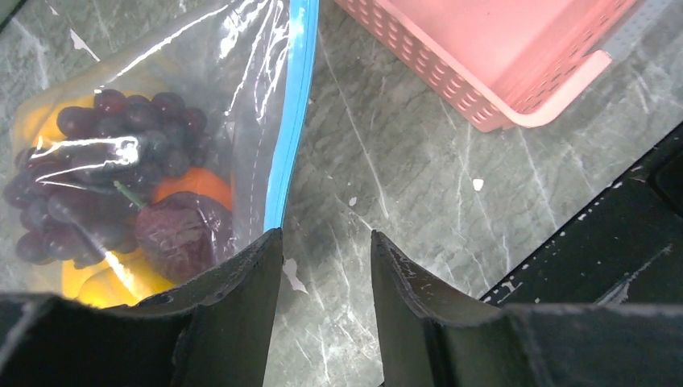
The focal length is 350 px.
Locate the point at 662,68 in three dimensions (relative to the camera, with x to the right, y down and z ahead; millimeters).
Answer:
(261, -103, 280)

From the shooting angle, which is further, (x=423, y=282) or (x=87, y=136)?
(x=87, y=136)

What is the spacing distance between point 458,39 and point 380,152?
0.378 feet

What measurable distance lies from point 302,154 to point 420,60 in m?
0.122

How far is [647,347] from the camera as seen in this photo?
31 mm

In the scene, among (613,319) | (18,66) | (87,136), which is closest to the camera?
(613,319)

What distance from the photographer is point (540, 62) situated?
0.930 ft

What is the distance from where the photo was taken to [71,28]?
32.2cm

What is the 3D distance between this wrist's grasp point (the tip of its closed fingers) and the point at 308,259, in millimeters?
162

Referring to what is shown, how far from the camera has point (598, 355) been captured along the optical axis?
31mm

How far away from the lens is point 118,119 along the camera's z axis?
0.214m

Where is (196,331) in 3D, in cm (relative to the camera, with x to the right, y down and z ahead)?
(-2.5, 2.4, 6.1)

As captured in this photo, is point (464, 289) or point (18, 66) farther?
point (18, 66)

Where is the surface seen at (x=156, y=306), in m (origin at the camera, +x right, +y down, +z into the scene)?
(-0.038, 0.023, 0.071)

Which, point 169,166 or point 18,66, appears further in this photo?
point 18,66

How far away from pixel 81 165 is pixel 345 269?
203 millimetres

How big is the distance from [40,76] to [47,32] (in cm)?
4.1

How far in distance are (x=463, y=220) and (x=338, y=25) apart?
199 mm

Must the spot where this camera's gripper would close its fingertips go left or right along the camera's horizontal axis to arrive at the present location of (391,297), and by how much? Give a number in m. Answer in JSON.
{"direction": "right", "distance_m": 0.020}

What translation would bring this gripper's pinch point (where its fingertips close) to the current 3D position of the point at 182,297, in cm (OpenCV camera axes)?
(-2.9, 0.5, -7.2)

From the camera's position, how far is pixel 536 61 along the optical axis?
0.285 meters

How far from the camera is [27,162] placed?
20.0 centimetres

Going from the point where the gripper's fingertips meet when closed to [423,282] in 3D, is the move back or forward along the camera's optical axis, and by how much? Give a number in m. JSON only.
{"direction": "back", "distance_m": 0.060}

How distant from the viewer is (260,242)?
125 millimetres

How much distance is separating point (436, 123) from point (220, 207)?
0.188m

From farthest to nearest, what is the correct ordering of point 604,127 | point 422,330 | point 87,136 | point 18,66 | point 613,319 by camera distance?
1. point 18,66
2. point 604,127
3. point 87,136
4. point 422,330
5. point 613,319

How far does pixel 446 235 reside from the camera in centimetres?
29.5
